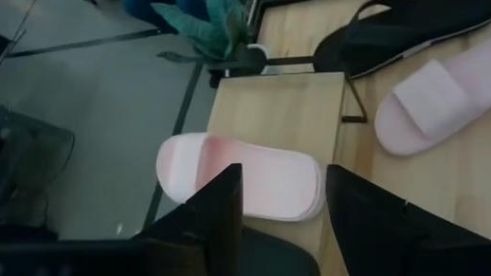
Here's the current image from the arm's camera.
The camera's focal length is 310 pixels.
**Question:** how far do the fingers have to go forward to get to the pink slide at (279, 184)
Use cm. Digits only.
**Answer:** 20.2

